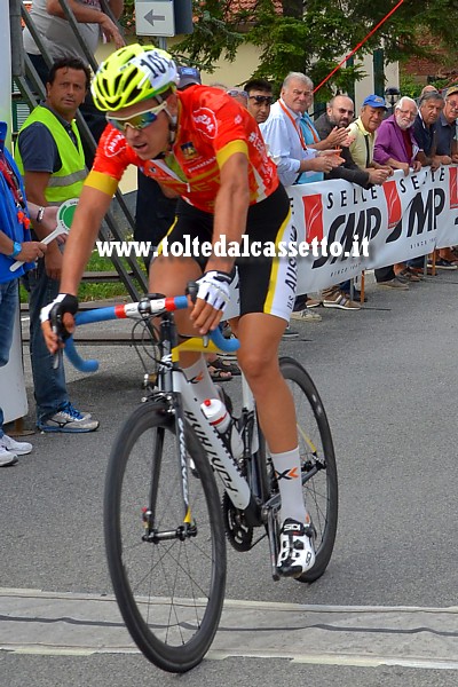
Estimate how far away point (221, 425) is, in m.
4.48
